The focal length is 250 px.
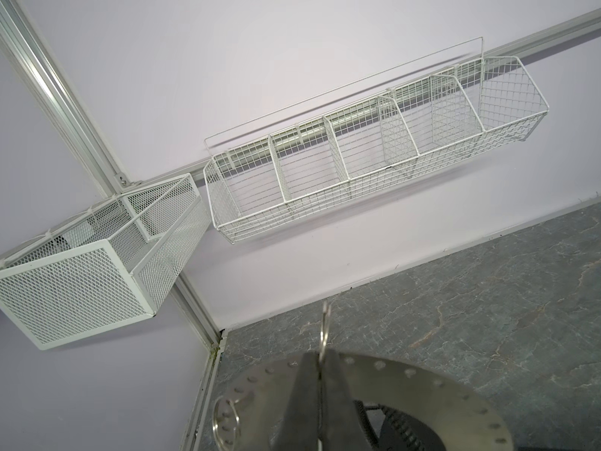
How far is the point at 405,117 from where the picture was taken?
1.689 ft

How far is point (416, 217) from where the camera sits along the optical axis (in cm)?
62.2

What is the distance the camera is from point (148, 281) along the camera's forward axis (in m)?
0.315

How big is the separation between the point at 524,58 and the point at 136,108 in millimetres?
775

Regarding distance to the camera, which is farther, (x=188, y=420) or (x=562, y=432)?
(x=188, y=420)

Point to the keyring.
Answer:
(324, 331)

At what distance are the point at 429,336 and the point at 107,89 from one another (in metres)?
0.724

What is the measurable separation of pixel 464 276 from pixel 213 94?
629 mm

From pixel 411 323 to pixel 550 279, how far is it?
0.282 metres

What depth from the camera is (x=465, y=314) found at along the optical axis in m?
0.475

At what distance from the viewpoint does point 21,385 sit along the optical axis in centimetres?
32.1

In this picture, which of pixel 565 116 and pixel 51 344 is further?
pixel 565 116

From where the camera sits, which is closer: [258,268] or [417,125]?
[417,125]

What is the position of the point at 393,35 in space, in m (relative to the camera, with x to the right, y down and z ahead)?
(0.171, -0.324, 0.448)

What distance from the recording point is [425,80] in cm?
46.9

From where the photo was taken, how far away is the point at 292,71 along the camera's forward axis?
0.465 meters

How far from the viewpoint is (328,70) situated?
46.6 centimetres

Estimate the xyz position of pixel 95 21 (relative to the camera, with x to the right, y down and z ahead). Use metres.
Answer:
(-0.336, -0.314, 0.432)
